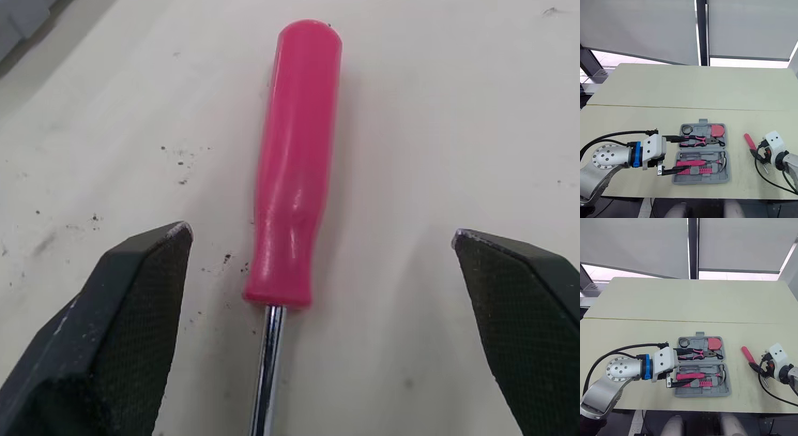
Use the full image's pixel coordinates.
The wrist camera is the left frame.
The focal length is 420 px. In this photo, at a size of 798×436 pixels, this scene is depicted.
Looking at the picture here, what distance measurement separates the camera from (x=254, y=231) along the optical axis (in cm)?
12.5

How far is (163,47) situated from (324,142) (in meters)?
0.08

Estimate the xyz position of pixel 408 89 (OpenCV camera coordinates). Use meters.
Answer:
(0.040, -0.044, 0.142)

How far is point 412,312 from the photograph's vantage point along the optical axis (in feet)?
0.38

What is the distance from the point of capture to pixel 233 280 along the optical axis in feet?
0.39

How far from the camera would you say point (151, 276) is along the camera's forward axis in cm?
7.5

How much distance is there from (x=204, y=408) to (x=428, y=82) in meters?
0.12

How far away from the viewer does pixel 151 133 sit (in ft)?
0.45

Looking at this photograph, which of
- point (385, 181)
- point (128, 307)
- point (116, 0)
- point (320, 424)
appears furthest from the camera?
point (116, 0)

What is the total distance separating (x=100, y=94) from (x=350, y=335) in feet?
0.37

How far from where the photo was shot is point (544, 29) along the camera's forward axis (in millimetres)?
154

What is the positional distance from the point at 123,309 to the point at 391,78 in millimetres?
118

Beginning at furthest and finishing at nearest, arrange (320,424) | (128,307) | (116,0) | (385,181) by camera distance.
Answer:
(116,0) > (385,181) > (320,424) > (128,307)

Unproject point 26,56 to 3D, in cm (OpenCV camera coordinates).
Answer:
(-9.3, -5.7, 14.6)

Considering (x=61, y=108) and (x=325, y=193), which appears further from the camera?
(x=61, y=108)

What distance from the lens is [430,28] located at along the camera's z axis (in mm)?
153

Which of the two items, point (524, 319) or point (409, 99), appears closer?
point (524, 319)

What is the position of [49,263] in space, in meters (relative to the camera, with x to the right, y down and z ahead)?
(-0.071, 0.013, 0.123)

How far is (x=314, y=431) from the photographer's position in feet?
0.34

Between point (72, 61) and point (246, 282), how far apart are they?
10.2cm

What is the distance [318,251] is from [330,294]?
0.043 feet

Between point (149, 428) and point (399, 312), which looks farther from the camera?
point (399, 312)

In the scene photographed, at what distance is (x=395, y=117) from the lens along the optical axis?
0.14 meters
